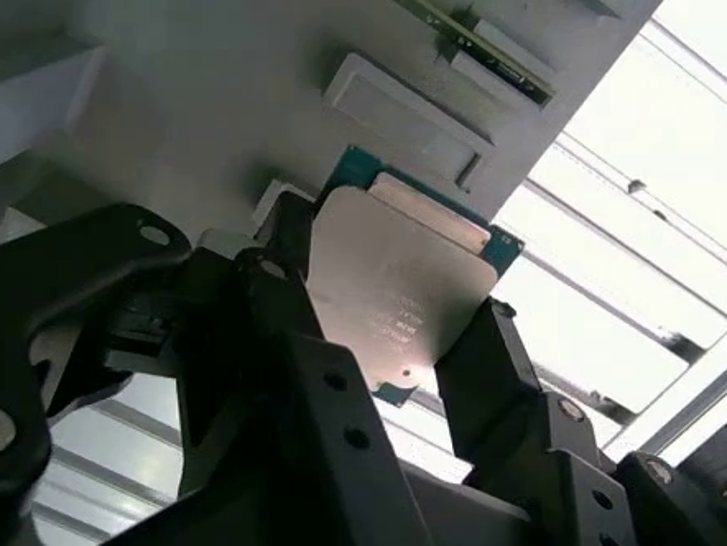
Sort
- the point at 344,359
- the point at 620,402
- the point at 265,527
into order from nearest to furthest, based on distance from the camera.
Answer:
1. the point at 265,527
2. the point at 344,359
3. the point at 620,402

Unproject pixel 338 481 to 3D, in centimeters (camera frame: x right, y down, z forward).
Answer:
(-0.3, 2.2, 6.8)

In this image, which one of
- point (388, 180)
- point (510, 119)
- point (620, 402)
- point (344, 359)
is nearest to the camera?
point (344, 359)

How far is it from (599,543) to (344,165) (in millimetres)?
84

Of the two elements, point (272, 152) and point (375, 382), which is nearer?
point (375, 382)

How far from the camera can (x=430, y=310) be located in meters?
0.15

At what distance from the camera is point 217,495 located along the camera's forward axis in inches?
2.80

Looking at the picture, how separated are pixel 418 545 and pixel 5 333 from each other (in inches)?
2.03

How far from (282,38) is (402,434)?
17.2 cm

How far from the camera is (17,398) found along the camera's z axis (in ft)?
0.21

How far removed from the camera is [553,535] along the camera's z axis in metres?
0.08

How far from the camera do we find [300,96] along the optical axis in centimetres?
21.8

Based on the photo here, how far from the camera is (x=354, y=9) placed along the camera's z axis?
20.7cm

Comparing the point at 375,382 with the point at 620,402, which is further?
the point at 620,402

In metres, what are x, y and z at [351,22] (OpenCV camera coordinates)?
(-0.004, -0.079, 0.208)

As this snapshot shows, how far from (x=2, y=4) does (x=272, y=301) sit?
0.17m

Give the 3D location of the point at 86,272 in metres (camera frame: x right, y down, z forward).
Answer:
(-0.038, 0.000, 0.089)

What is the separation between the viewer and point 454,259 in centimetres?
14.1

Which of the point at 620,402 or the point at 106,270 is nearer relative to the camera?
the point at 106,270

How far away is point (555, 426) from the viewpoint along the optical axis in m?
0.11

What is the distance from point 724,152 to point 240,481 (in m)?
0.23

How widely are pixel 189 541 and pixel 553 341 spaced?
0.23 meters

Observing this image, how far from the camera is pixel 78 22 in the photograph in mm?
207
